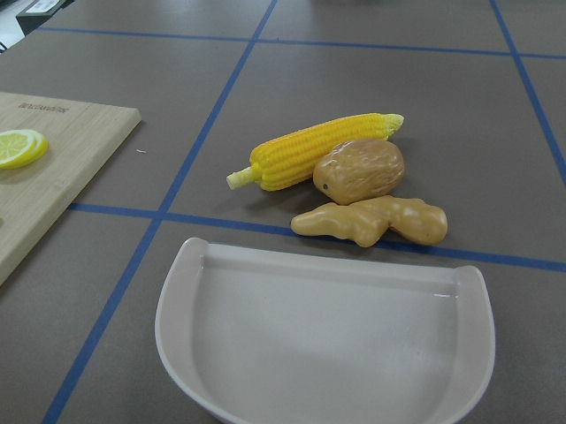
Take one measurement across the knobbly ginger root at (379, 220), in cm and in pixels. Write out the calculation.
Physical size: about 13.2 cm
Edges: (291, 224), (445, 218)
Apparent size = sqrt((445 - 291)^2 + (224 - 218)^2) = 154 px
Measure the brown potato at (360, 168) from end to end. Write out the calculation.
Physical size: about 8.5 cm
Edges: (314, 181), (402, 158)
Apparent size = sqrt((402 - 314)^2 + (181 - 158)^2) = 91 px
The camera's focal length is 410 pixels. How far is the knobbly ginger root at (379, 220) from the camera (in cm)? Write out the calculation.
Distance = focal length * physical size / apparent size = 410 * 13.2 / 154 = 35.1 cm
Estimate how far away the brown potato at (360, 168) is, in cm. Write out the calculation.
Distance = focal length * physical size / apparent size = 410 * 8.5 / 91 = 38.3 cm
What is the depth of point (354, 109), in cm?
51.1
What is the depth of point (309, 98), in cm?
53.2
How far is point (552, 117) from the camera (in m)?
0.485
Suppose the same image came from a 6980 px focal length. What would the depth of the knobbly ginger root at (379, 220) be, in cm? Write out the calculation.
Distance = focal length * physical size / apparent size = 6980 * 13.2 / 154 = 598.3 cm
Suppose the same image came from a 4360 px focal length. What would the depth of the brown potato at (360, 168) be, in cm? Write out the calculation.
Distance = focal length * physical size / apparent size = 4360 * 8.5 / 91 = 407.3 cm
